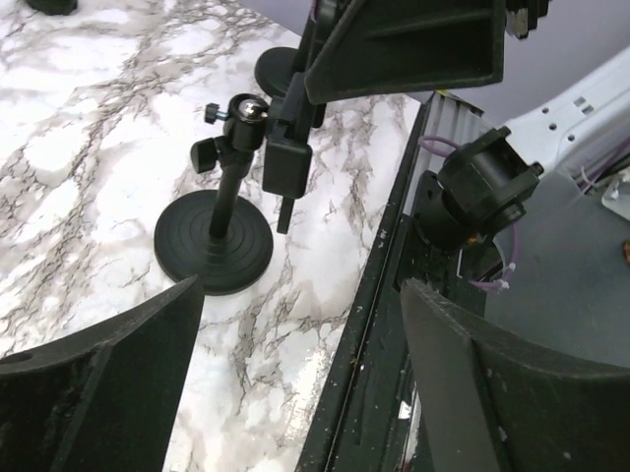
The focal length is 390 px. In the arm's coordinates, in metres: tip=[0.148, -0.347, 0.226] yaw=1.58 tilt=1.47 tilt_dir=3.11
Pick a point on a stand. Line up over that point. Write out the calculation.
Stand: at (213, 236)
Spot straight below the gripper: (228, 398)
Gap right in the image ≈ -0.035 m
Gap up in the image ≈ 0.135 m
Image right, in the arm's axes = (cos(yaw), sin(yaw)) = (cos(1.58), sin(1.58)) = (-0.009, 1.000)
Image up, in the arm's axes = (-sin(yaw), cos(yaw)) = (-1.000, -0.009)
Move = gap right × image right + gap up × image up = -0.035 × (-0.009, 1.000) + 0.135 × (-1.000, -0.009) = (-0.135, -0.036) m
New position = tip + move = (0.148, -0.347) + (-0.135, -0.036) = (0.013, -0.383) m
Length of the move = √((-0.135)² + (-0.036)²) = 0.140 m
Already lined up (within 0.02 m)? 0.140 ≥ 0.02, so no
